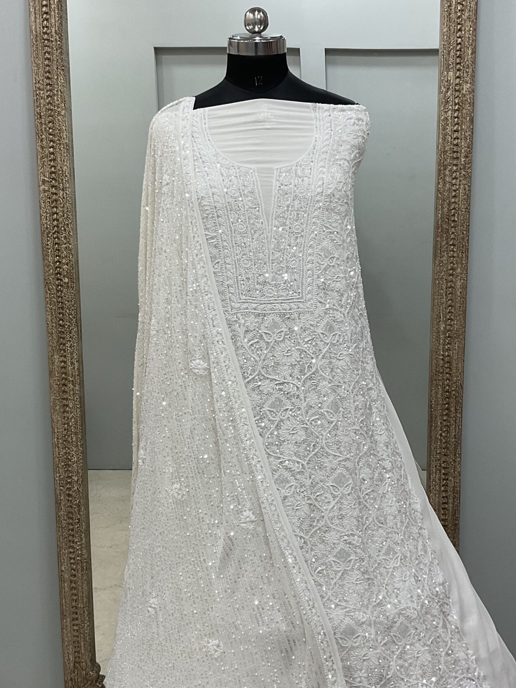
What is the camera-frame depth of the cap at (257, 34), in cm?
158.2
